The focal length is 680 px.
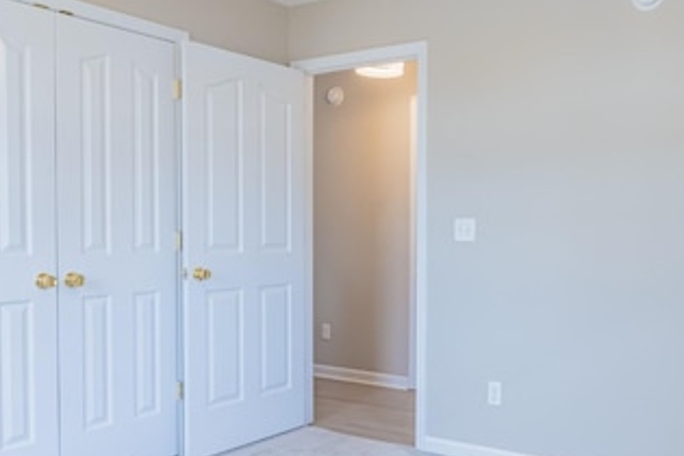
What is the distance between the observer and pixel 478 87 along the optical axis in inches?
136

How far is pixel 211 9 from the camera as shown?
3855 mm

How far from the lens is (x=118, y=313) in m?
3.41

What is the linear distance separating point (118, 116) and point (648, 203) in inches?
97.8

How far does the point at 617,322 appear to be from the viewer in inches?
116

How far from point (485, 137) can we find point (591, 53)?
66 centimetres

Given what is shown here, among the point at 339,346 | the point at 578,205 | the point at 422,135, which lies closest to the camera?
the point at 578,205

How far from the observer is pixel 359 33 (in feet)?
12.9

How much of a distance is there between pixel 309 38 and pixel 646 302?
8.18ft

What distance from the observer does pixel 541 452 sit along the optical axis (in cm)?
319

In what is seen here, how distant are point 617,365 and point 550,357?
333mm

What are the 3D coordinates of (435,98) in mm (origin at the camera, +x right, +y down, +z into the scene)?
(509, -681, 3598)

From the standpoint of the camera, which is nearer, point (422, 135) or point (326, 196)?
point (422, 135)

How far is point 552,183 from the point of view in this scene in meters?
3.18

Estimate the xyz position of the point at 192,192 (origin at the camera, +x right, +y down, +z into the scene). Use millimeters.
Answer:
(-734, -177, 3616)

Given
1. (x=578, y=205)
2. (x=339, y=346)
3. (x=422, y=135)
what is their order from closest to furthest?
(x=578, y=205)
(x=422, y=135)
(x=339, y=346)

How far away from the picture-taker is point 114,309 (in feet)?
11.1

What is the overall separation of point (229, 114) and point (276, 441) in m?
1.82

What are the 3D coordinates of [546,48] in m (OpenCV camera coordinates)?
(0.99, -0.86, 3.21)

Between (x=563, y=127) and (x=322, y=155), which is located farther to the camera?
(x=322, y=155)

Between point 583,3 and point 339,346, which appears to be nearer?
point 583,3

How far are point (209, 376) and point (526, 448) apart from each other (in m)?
1.67

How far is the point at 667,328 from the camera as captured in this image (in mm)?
2806
